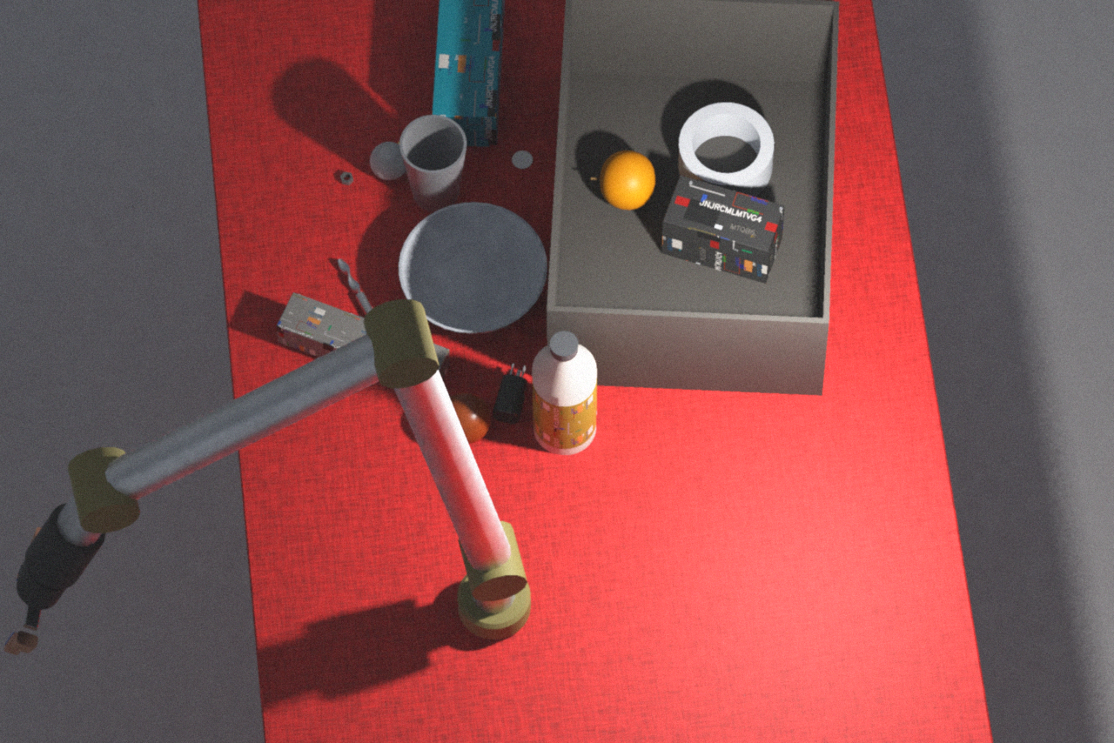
Along the viewing direction, how far away is the coin seen at (522, 159)?
Options: 38.34 m | 20.18 m | 10.62 m | 5.59 m
Answer:
5.59 m
Along the viewing direction, how far away is the cup seen at (433, 160)?
Options: 5.56 m | 3.76 m
Answer:
5.56 m
Along the viewing direction, how far away is the bottle seen at (564, 395)?
Options: 11.05 m | 5.30 m
Answer:
5.30 m
Along the viewing direction, how far away is the charger seen at (511, 397)?
Options: 9.89 m | 5.42 m
Answer:
5.42 m
Along the viewing direction, how far away is the surface at (305, 317)?
Options: 9.33 m | 5.46 m
Answer:
5.46 m
Along the viewing direction, how far away is the surface at (110, 612)?
Options: 6.27 m | 22.83 m | 14.84 m | 9.65 m
Answer:
6.27 m
Camera-to-surface at (830, 248) range?
Options: 5.35 m | 10.58 m
Answer:
5.35 m
What is the distance between the surface at (809, 579) and the surface at (305, 317), measured point to point?
Options: 0.35 m | 0.62 m
Answer:
0.62 m
